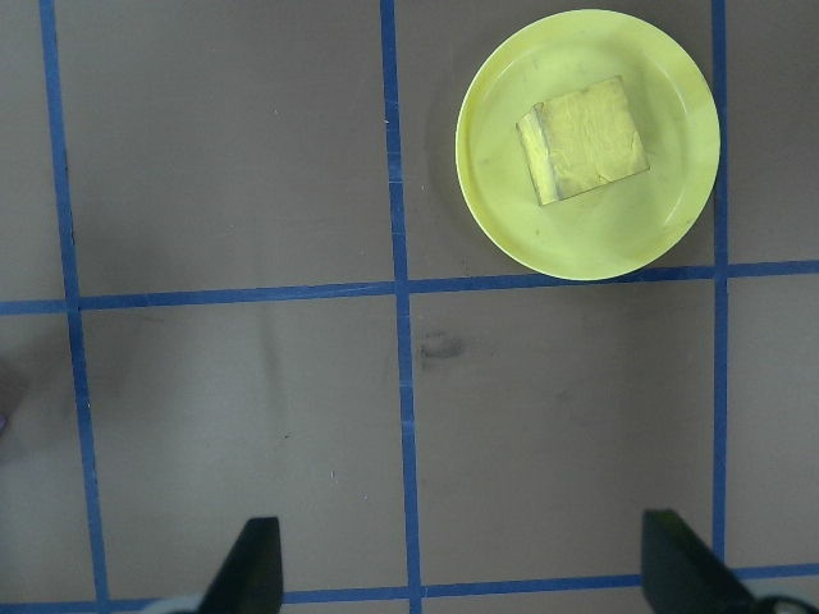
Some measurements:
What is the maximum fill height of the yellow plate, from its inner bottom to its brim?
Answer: 1.4 centimetres
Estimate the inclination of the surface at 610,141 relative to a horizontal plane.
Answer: 3°
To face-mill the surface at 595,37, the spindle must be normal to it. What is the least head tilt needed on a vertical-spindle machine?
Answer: 30°
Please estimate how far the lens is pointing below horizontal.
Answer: 84°
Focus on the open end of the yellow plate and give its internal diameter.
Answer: 17.5 centimetres
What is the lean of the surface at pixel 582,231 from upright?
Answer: 87°
